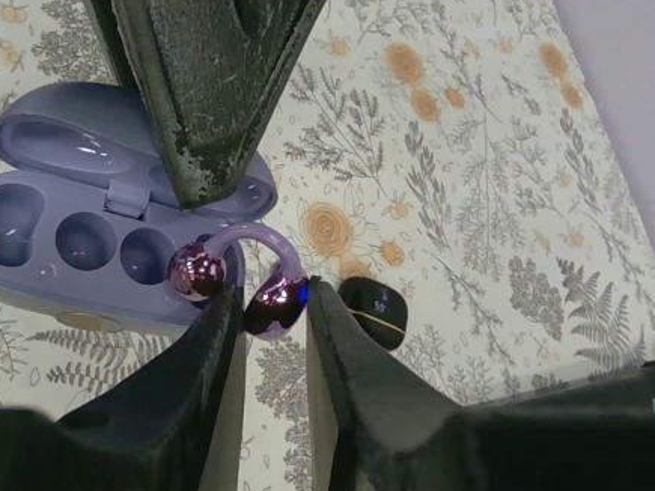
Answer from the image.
Prompt: what depth is the charging case at x=71, y=243 at
[meters]
Response: roughly 0.14 meters

Prompt: Is the spot at pixel x=234, y=288 out past 0.094 meters from the camera?
Response: yes

Prompt: Of the spot at pixel x=440, y=205 and the purple earbud at x=199, y=274, which lies nearer to the camera?
Response: the purple earbud at x=199, y=274

Prompt: Need to know how much deeper the black earbud at x=374, y=308 is than the lid at x=71, y=125. [meters]
Response: roughly 0.30 meters

